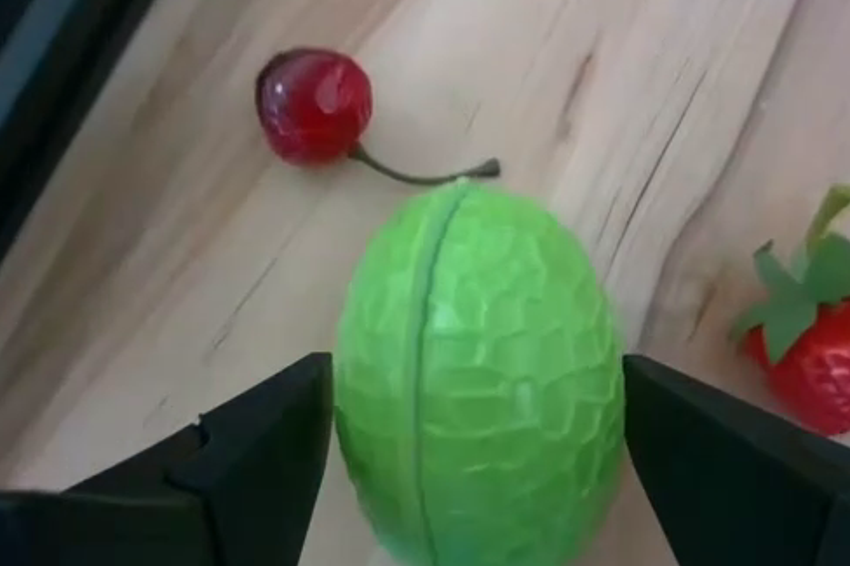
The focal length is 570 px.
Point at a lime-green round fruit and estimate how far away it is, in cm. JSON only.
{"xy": [472, 403], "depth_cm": 8.2}
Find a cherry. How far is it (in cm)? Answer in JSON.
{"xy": [314, 103], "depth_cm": 11.8}
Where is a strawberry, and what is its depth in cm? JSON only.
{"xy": [843, 336], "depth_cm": 11.3}
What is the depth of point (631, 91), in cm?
14.1
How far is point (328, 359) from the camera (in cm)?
10.2
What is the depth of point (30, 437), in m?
0.129
